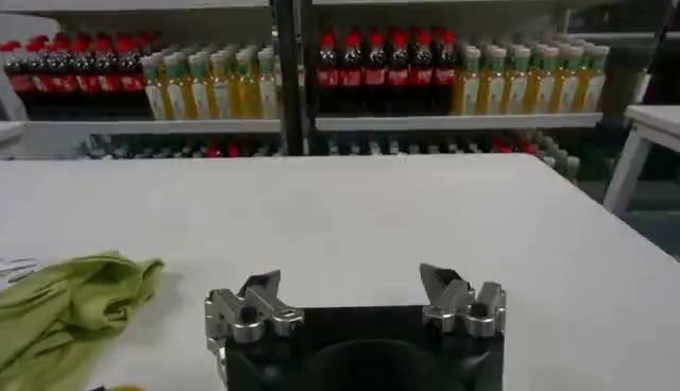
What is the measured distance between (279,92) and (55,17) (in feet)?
3.340

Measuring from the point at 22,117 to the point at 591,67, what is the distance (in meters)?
1.789

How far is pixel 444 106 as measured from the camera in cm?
111.1

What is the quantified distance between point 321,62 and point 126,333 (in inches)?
36.78

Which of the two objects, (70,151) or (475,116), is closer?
(475,116)

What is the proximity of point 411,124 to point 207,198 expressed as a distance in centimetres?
75.6

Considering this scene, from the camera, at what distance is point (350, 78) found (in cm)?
107.1

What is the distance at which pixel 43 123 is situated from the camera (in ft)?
3.613

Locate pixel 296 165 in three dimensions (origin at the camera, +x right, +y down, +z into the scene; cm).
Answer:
(-8.3, -6.4, 61.5)

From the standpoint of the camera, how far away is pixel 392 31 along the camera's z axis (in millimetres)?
1062

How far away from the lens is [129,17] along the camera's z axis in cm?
127.1

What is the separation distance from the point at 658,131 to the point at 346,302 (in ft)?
3.179

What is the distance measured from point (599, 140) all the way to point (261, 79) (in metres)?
1.085

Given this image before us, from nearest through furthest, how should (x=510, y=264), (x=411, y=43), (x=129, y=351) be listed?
(x=129, y=351) < (x=510, y=264) < (x=411, y=43)

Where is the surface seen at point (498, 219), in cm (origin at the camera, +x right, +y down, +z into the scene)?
(19.9, 2.2, 45.1)

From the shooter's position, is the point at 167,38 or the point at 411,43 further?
the point at 167,38

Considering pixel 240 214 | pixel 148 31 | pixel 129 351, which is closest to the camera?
pixel 129 351

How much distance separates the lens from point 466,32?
1.283m

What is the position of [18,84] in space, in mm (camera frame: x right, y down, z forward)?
(-1029, -371, 1102)

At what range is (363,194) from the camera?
513 millimetres

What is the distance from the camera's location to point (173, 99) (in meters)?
1.111

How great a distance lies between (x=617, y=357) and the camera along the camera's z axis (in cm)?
26.8

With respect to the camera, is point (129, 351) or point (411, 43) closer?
point (129, 351)
